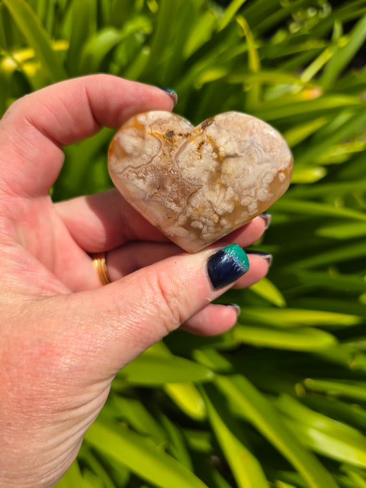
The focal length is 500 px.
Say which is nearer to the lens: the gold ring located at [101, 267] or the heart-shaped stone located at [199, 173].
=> the heart-shaped stone
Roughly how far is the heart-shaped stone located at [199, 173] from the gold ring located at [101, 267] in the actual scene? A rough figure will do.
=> 7 centimetres
